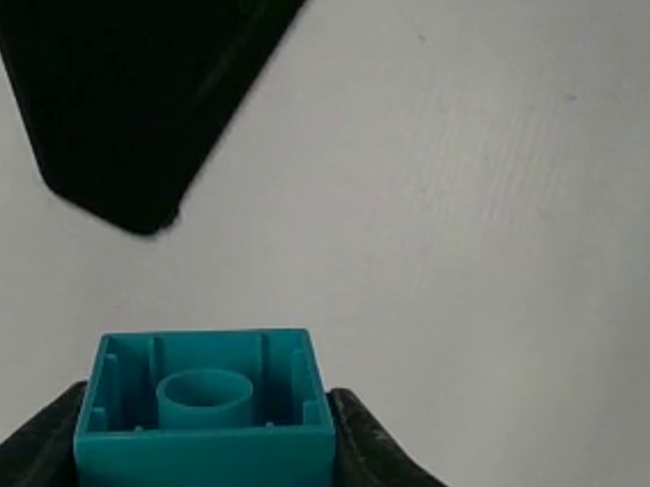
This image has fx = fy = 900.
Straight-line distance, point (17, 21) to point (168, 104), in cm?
1.4 centimetres
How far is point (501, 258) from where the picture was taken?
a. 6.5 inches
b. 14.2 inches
b. 14.2 inches
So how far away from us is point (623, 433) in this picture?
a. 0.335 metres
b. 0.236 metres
a. 0.335 metres
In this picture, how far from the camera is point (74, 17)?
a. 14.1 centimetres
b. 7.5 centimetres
b. 7.5 centimetres
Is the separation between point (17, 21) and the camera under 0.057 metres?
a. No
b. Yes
a. No
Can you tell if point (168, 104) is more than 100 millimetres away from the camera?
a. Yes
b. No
b. No
